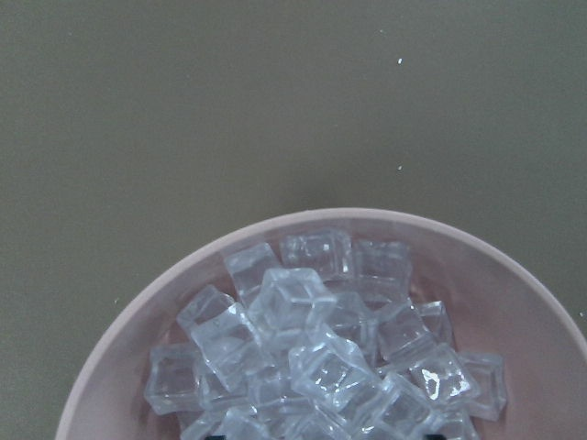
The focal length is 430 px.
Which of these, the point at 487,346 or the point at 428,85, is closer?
the point at 487,346

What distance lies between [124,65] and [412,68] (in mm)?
161

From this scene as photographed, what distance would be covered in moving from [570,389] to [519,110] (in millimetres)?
158

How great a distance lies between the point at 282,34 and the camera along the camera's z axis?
9.40 inches

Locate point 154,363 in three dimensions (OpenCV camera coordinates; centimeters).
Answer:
(-6.0, 6.1, 18.4)

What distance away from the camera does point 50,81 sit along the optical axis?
23.0 cm

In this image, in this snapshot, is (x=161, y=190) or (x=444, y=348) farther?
(x=161, y=190)

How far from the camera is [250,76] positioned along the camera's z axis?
238 mm

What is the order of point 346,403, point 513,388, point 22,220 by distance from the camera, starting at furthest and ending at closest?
point 22,220 > point 513,388 > point 346,403

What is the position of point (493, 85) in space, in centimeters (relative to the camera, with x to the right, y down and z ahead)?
(11.6, -8.0, 24.8)

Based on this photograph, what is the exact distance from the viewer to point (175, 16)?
23.4cm

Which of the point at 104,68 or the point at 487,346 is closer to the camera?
the point at 487,346

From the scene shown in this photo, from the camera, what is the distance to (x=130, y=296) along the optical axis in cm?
23.5

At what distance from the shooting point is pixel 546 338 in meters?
0.164

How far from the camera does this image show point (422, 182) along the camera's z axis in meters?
0.246

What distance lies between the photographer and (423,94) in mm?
245

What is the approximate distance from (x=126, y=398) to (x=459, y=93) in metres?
0.233

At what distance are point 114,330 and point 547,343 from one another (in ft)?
0.523

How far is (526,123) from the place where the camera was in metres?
0.250

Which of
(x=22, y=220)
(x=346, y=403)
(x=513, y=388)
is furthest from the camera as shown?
(x=22, y=220)

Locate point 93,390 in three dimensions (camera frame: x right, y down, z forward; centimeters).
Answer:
(-6.9, 5.8, 14.6)

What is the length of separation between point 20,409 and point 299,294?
18.7cm

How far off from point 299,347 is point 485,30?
8.29 inches
